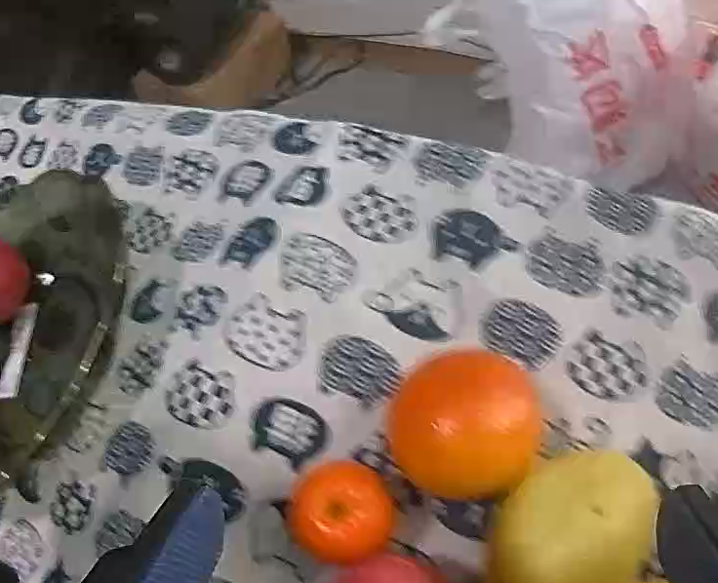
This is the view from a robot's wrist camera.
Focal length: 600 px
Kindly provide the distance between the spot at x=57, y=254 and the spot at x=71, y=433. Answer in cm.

15.7 centimeters

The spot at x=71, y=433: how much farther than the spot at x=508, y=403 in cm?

9.8 centimeters

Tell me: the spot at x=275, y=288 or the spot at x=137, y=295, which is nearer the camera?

the spot at x=275, y=288

